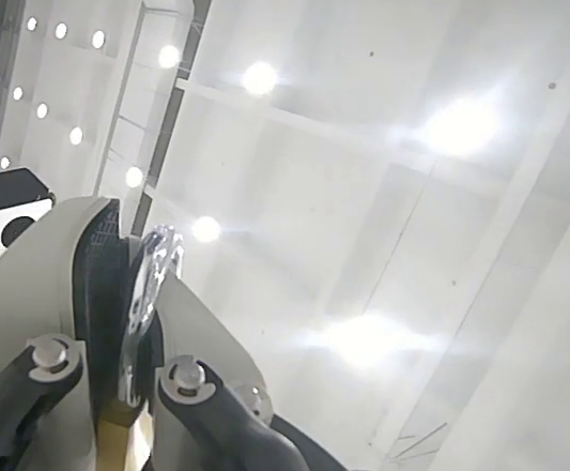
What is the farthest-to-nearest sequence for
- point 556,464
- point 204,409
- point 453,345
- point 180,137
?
point 180,137 → point 453,345 → point 556,464 → point 204,409

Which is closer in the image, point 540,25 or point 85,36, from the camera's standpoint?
point 540,25

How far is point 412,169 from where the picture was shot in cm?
468.0

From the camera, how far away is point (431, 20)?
15.224ft

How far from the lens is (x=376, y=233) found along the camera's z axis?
4841 millimetres

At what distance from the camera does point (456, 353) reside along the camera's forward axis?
4.452 m

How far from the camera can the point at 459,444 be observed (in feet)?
14.268

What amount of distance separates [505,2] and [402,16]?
0.784 meters

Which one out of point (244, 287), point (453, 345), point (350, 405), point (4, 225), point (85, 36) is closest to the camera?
point (4, 225)

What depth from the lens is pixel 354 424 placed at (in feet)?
15.924

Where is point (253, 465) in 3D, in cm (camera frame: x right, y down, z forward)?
(-0.4, 3.4, 7.7)

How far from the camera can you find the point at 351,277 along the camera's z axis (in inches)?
194.80

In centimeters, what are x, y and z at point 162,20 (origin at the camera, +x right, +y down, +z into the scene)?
(-156.5, -283.5, 661.4)

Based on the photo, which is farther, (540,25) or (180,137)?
(180,137)

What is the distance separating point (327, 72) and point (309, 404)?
3.182 meters

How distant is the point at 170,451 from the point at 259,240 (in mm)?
5490

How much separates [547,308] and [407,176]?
55.56 inches

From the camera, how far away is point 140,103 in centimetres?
684.6

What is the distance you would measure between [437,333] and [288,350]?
1434 millimetres

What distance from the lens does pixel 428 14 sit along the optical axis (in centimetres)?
466.7

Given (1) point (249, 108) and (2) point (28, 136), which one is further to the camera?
(2) point (28, 136)

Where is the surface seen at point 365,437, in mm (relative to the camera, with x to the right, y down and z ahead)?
(696, 1778, 4795)

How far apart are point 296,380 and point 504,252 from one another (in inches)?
84.52
